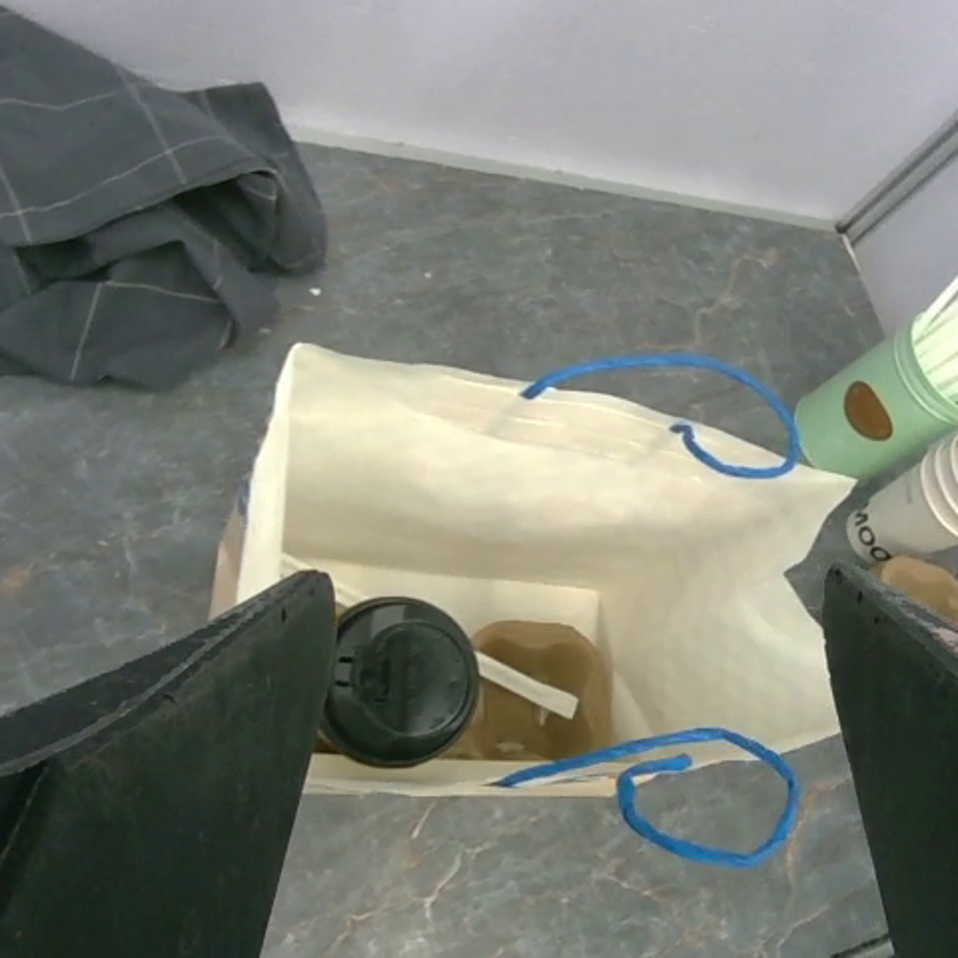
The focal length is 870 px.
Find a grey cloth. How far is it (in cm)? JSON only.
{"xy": [110, 190], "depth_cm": 52.8}
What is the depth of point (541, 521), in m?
0.49
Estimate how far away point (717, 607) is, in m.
0.46
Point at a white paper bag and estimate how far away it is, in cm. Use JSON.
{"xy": [493, 503], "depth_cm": 47.5}
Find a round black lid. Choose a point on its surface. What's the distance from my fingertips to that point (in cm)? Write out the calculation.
Where the fingertips would meet: at (575, 589), depth ≈ 14.9 cm
Round black lid: at (406, 673), depth ≈ 44.4 cm
Forward = object depth - fingertip depth = 44.4 - 14.9 = 29.5 cm
Right of the fingertips ≈ -9.1 cm
Down from the fingertips ≈ 8.0 cm
Total distance = sqrt(forward^2 + right^2 + down^2) = sqrt(29.5^2 + (-9.1)^2 + 8.0^2) = 31.9 cm
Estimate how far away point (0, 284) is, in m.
0.52
